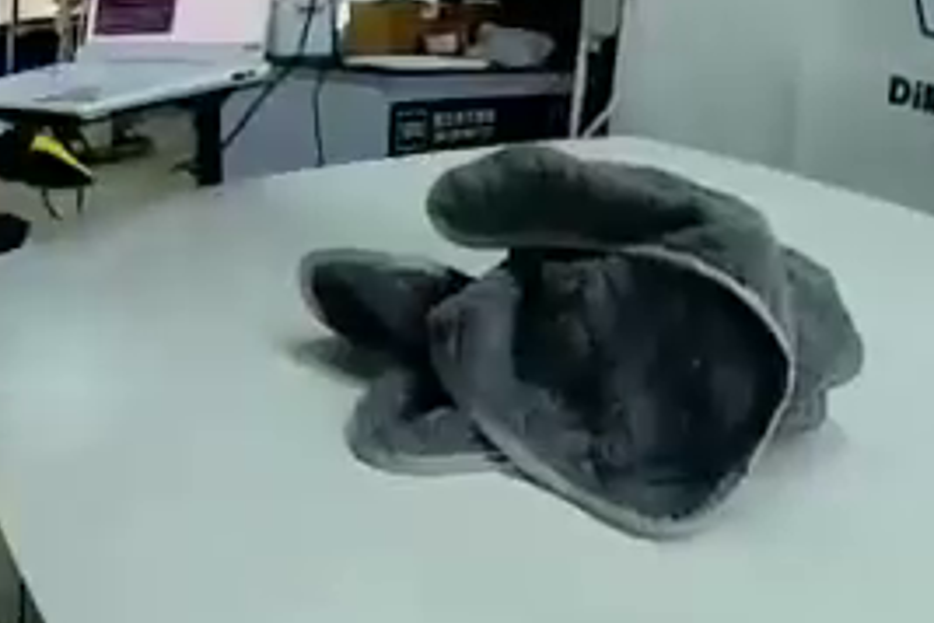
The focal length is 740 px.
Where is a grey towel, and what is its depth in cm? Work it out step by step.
Location: (645, 337)
Opposite edges: (539, 482), (621, 167)
Apparent span = √((621 - 539)² + (482 - 167)²) = 325 px
Physical span ≈ 15.4 cm
Depth = focal length · physical span / apparent span = 740 · 15.4 / 325 = 35.1 cm
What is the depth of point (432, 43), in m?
3.036
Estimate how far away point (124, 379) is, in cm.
37.9
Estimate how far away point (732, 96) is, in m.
2.812
